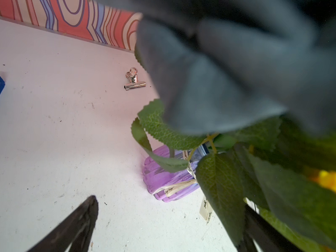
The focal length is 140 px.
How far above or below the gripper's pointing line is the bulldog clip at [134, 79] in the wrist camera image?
You need 1.0 cm up.
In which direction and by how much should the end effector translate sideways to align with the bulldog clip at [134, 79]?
Estimate: 7.8 cm to the left.
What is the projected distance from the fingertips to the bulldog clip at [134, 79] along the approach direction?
The bulldog clip at [134, 79]: 36.4 cm.
